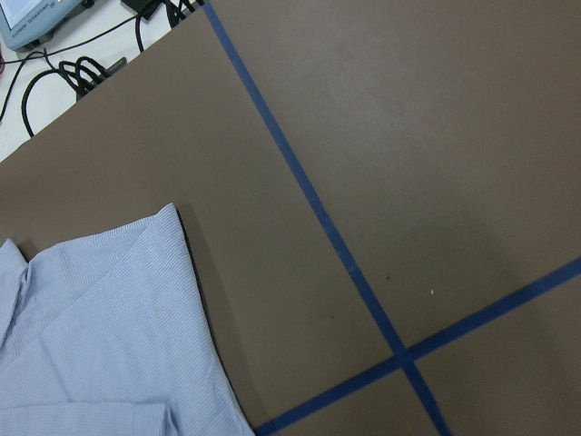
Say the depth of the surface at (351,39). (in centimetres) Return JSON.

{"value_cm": 38.3}

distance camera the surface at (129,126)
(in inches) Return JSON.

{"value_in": 17.6}

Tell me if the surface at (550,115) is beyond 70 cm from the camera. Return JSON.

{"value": false}

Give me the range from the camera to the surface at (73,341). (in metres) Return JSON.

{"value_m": 0.408}

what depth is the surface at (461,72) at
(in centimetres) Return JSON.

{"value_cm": 34.5}

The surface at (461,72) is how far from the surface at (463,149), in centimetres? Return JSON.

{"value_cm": 6.7}

